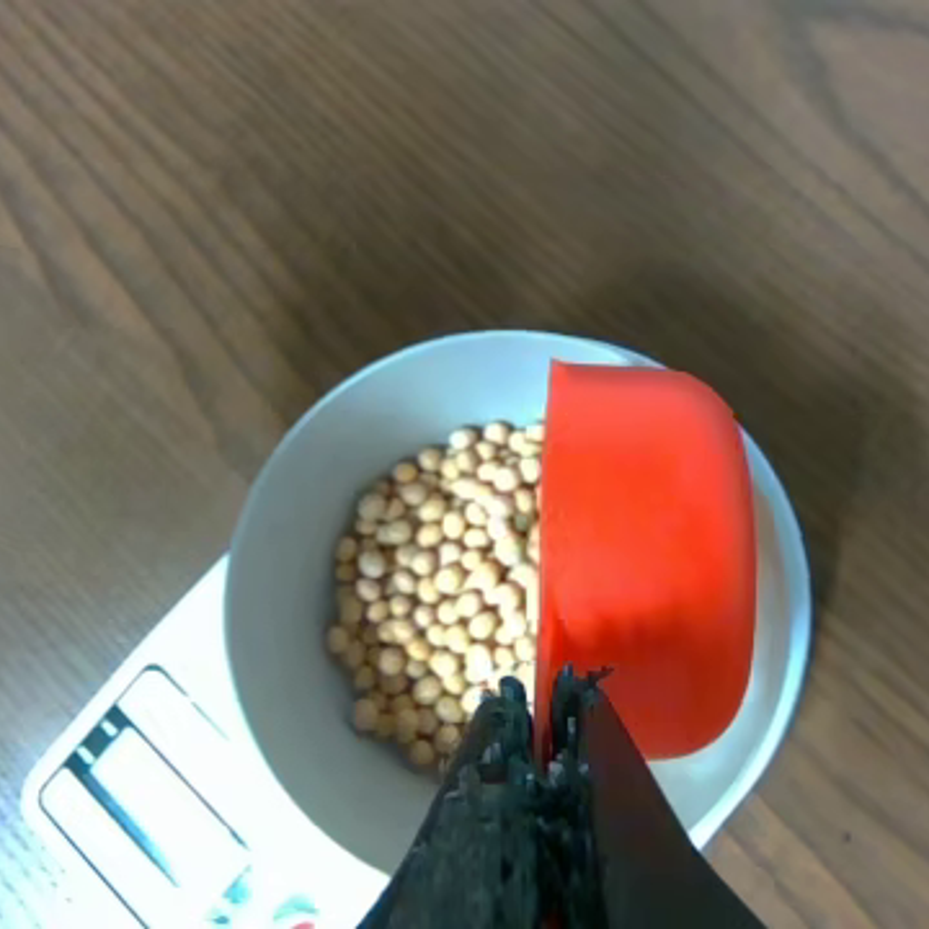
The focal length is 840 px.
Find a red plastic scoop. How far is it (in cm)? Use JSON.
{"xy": [649, 525], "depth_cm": 11.1}
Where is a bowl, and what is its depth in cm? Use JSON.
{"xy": [455, 383], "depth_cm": 20.1}
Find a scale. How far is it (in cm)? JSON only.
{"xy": [174, 829], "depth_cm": 23.4}
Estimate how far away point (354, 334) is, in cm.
27.9
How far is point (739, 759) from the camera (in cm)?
16.8
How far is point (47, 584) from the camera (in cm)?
26.8
